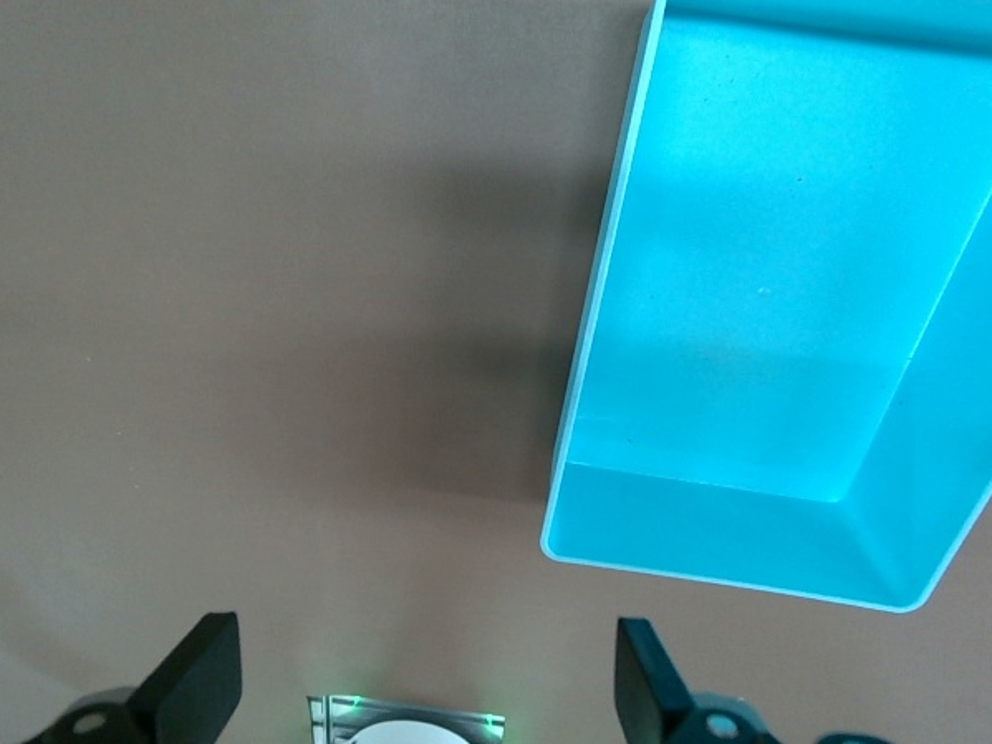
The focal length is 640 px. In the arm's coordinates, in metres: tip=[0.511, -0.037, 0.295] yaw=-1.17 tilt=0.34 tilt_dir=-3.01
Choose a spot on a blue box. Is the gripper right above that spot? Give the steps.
Blue box: pixel (782, 421)
Going straight down, the gripper lands at: (495, 298)
Gap right in the image ≈ 0.206 m
Gap up in the image ≈ -0.088 m
Image right, in the arm's axes = (cos(yaw), sin(yaw)) = (cos(-1.17), sin(-1.17)) = (0.390, -0.921)
Image up, in the arm's axes = (-sin(yaw), cos(yaw)) = (0.921, 0.390)
Move = gap right · image right + gap up · image up = 0.206 · (0.390, -0.921) + (-0.088) · (0.921, 0.390) = (-0.001, -0.224) m
Goal = tip + move = (0.511, -0.037) + (-0.001, -0.224) = (0.510, -0.261) m
Distance to move = √((-0.001)² + (-0.224)²) = 0.224 m
Lined up (within 0.02 m)? 0.224 ≥ 0.02, so no
